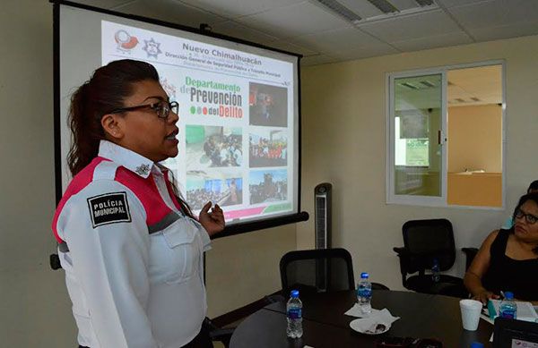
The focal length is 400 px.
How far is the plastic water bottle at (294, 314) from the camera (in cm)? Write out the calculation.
Edges: (294, 289), (294, 338)
Real size ≈ 21.0 cm
Apparent size = 338 - 289 = 49 px
Depth = focal length × real size / apparent size = 400 × 21.0 / 49 = 171.4 cm
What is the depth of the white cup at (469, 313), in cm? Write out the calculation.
Edges: (470, 299), (470, 331)
Real size ≈ 13.3 cm
Apparent size = 331 - 299 = 32 px
Depth = focal length × real size / apparent size = 400 × 13.3 / 32 = 166.2 cm
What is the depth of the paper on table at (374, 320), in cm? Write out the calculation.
Edges: (349, 325), (399, 317)
Real size ≈ 21.9 cm
Apparent size = √((399 - 349)² + (325 - 317)²) = 51 px
Depth = focal length × real size / apparent size = 400 × 21.9 / 51 = 171.8 cm
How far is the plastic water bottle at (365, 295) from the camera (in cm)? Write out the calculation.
Edges: (364, 272), (364, 314)
Real size ≈ 20.9 cm
Apparent size = 314 - 272 = 42 px
Depth = focal length × real size / apparent size = 400 × 20.9 / 42 = 199.0 cm
